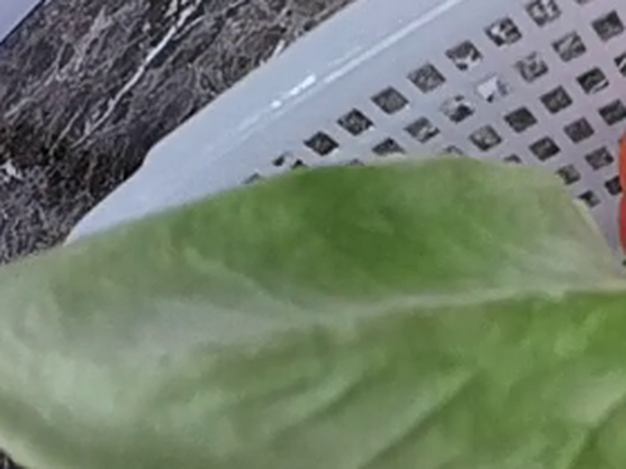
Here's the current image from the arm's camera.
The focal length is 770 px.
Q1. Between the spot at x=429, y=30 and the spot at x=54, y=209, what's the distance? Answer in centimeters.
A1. about 30.9 cm

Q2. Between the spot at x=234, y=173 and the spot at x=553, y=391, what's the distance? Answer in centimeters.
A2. about 13.8 cm

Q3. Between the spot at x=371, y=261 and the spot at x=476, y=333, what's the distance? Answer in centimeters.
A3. about 1.2 cm

